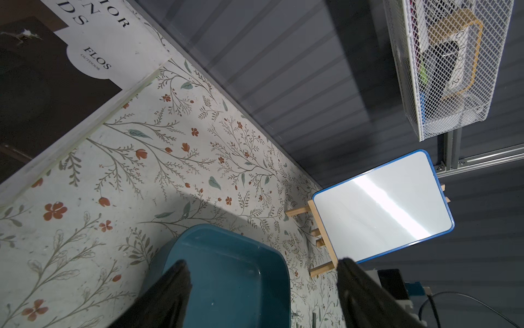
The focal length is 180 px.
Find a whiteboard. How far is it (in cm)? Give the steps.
Pixel: (384, 210)
Edges: (368, 171), (399, 248)
Apparent size = sqrt((399 - 368)**2 + (248 - 171)**2) = 83 px
True size ~ 20.4 cm
Distance from the camera = focal length * true size / apparent size = 180 * 20.4 / 83 = 44.2 cm
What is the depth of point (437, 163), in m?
0.661
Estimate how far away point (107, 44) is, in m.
0.226
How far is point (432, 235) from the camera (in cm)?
45.1
